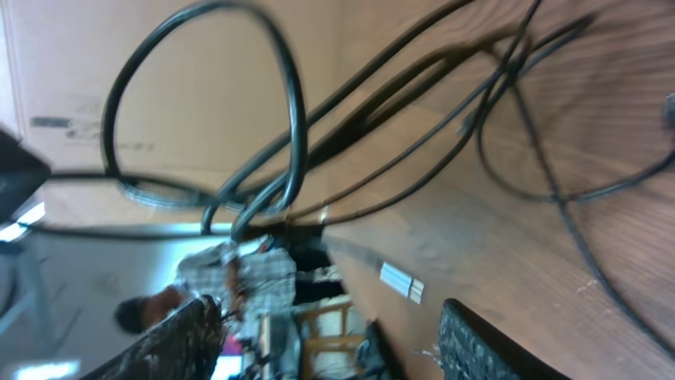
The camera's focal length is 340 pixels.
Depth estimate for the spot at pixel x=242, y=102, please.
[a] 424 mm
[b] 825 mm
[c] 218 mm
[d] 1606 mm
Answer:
b
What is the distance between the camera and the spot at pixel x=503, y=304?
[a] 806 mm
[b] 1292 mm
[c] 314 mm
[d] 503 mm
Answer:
c
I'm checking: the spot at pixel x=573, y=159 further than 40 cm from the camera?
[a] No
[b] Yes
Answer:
a
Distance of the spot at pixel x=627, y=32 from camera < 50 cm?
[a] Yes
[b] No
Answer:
a
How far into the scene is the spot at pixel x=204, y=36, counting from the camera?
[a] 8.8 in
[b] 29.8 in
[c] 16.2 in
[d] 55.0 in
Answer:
b
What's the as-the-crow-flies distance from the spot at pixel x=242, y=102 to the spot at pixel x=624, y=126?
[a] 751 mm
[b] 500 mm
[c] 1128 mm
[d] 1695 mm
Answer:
a
